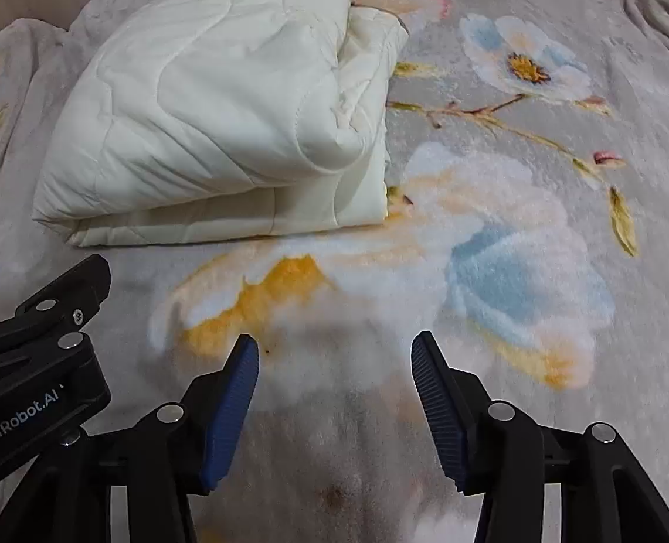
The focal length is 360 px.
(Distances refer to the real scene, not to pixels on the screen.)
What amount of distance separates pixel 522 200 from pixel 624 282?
103mm

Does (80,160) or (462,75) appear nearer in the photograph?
(80,160)

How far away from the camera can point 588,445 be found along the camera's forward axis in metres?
0.062

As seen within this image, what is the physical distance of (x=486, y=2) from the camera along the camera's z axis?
350 mm

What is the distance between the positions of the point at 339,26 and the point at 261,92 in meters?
0.103

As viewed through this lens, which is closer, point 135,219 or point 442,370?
point 442,370

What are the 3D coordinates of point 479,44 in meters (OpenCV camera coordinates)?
(0.165, -0.254, 0.326)

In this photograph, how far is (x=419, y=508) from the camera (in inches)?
6.25

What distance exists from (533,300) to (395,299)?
9.0cm

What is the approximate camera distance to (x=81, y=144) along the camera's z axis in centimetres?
20.0

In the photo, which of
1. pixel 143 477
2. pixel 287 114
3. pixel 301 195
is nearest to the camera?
pixel 143 477

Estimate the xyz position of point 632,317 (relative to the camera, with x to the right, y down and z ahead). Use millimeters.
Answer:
(211, 36, 191)

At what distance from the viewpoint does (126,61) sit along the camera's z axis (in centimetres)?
20.7

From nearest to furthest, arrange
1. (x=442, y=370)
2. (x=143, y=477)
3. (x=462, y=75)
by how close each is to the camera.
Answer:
(x=143, y=477)
(x=442, y=370)
(x=462, y=75)

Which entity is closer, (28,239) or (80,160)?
(80,160)

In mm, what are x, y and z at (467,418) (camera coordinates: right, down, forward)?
(32, 36, 79)

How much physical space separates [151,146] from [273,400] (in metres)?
0.167

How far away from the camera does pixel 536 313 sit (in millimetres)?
201

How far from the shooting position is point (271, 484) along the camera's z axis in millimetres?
173

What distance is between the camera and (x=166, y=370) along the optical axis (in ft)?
0.682

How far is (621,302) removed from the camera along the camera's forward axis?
0.197m

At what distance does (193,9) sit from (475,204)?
275mm

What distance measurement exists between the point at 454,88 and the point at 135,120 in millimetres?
277
